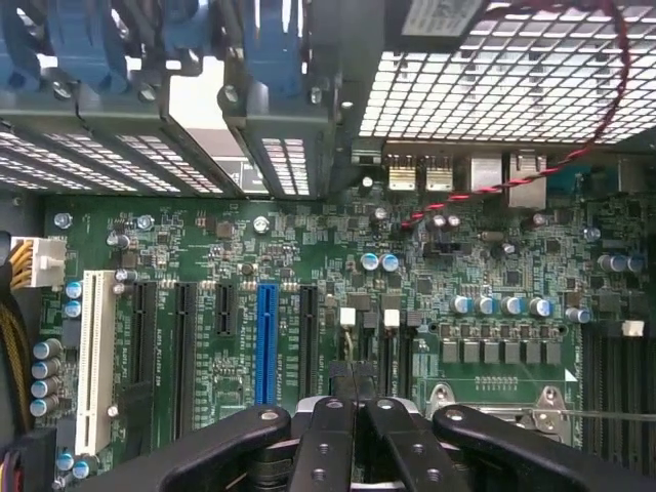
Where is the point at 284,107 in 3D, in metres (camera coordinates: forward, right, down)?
(0.098, -0.010, -0.035)

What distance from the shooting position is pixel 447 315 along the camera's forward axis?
0.205 metres

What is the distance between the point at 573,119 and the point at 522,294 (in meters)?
0.094

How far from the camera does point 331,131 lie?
109 millimetres

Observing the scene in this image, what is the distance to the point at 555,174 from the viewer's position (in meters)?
0.199

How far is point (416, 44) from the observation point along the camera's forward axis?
83mm

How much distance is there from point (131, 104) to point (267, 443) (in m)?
0.087

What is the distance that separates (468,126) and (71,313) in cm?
19.8

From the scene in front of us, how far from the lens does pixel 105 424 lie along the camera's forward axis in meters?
0.193

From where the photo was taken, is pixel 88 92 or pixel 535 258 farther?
pixel 535 258

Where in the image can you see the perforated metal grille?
(513, 72)

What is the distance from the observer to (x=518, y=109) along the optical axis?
0.446 ft

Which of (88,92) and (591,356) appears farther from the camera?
(591,356)

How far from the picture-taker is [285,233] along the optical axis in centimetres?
20.6

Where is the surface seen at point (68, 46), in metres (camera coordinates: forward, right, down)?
(0.083, -0.054, -0.042)

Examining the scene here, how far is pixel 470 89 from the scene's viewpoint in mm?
122

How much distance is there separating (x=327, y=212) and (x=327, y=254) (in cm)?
2.1

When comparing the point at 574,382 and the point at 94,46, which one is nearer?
the point at 94,46
